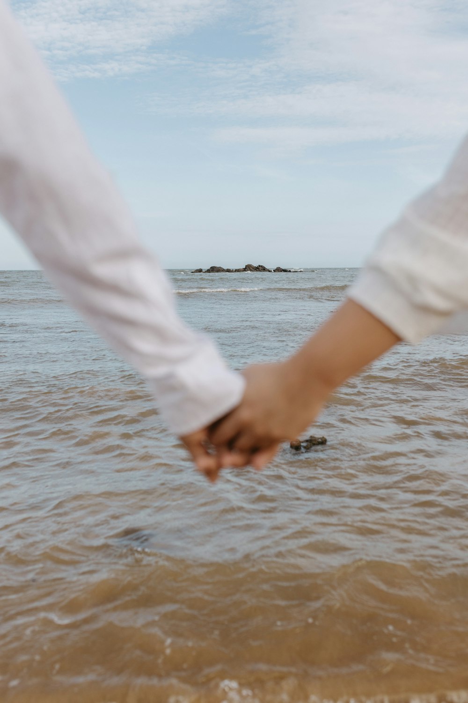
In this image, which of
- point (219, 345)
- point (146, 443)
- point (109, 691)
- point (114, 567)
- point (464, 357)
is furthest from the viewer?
point (219, 345)

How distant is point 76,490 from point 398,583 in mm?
1600

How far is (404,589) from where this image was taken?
2.01m

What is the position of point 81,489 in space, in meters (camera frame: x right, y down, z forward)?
(-0.75, 0.68, 2.93)

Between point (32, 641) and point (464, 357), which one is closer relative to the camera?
point (32, 641)

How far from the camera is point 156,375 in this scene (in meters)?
1.10

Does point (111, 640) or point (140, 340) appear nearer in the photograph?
point (140, 340)

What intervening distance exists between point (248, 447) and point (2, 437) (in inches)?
111

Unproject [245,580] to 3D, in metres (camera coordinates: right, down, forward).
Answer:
(0.04, 0.79, 2.08)

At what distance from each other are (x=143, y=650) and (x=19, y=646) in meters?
0.38

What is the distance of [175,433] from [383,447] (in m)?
2.40

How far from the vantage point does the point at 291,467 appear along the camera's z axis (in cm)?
314

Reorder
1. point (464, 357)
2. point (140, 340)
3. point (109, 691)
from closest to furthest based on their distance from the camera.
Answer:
point (140, 340)
point (109, 691)
point (464, 357)

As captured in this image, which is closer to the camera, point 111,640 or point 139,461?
point 111,640

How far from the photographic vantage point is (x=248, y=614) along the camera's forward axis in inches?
74.6

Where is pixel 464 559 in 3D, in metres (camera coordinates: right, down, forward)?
(0.84, 0.76, 2.18)

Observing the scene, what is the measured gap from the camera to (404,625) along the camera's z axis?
6.00 ft

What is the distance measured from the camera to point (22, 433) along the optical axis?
3814mm

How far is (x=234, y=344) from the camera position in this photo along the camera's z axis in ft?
25.8

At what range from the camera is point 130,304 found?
103 centimetres

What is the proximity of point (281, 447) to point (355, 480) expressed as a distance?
568mm

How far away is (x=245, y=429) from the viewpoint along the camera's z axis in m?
1.31

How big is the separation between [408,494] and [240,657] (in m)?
1.32
